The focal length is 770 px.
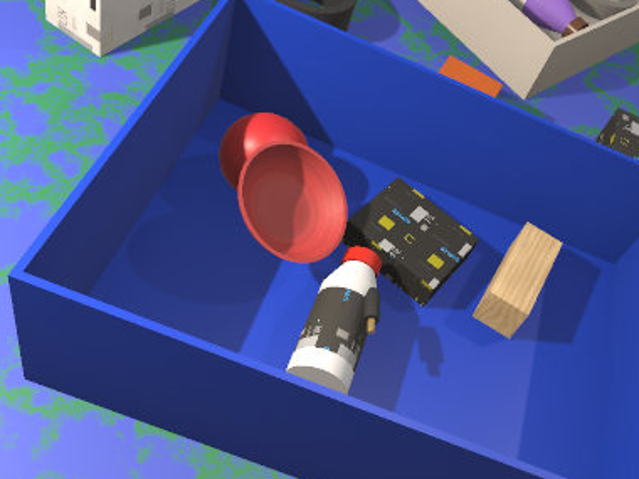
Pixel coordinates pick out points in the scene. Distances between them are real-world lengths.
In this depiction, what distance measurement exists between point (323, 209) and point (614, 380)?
269mm

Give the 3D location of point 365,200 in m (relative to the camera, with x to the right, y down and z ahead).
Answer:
(0.041, -0.033, 0.665)

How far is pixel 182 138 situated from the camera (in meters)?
0.631

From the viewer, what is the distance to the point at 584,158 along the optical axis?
0.610 meters

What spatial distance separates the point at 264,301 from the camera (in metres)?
0.584

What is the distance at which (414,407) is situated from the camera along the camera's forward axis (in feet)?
1.825

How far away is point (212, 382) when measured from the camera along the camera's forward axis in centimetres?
44.5

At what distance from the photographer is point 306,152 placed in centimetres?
58.7

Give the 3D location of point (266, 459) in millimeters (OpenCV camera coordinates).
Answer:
(-33, 142, 503)

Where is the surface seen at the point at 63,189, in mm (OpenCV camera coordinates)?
(-188, -37, 609)

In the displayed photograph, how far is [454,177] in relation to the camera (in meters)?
0.673

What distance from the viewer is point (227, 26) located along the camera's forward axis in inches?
24.58

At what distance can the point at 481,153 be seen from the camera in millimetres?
643
